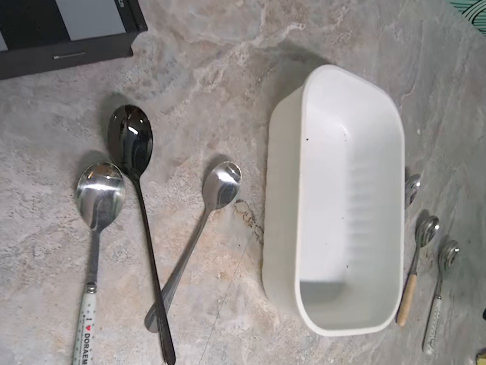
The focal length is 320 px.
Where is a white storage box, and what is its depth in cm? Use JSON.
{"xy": [333, 242], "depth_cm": 39.4}
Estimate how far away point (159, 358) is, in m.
0.282
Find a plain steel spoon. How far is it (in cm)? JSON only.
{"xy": [425, 230], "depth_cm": 48.8}
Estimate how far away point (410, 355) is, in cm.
46.2
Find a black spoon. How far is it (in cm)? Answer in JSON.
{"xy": [131, 140], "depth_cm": 25.2}
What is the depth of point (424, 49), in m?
0.527
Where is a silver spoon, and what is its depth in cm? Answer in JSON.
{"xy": [223, 180], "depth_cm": 30.1}
